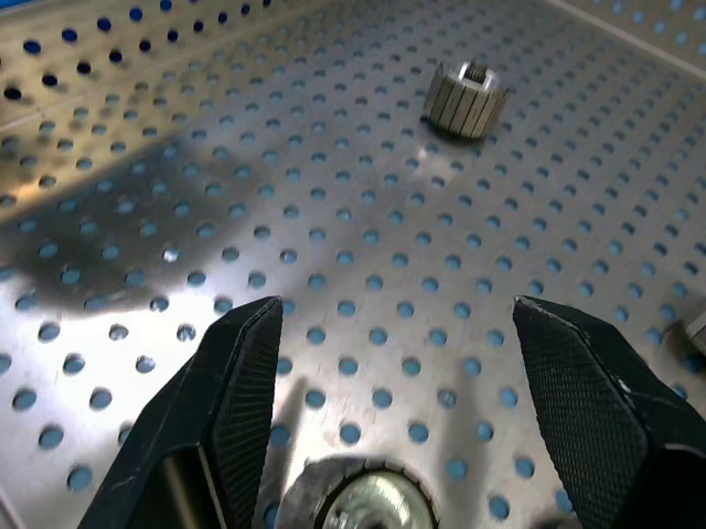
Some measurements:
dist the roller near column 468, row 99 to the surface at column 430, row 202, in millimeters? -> Best guess: 53 mm.
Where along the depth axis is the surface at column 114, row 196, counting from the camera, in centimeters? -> The surface at column 114, row 196 sits about 16.8 cm away.
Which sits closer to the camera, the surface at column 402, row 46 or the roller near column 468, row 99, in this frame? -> The roller near column 468, row 99 is nearer the lens.
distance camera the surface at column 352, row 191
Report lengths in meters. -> Somewhere near 0.185 m.
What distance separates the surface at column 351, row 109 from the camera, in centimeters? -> Its depth is about 21.6 cm.
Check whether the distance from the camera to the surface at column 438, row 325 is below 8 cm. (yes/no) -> no
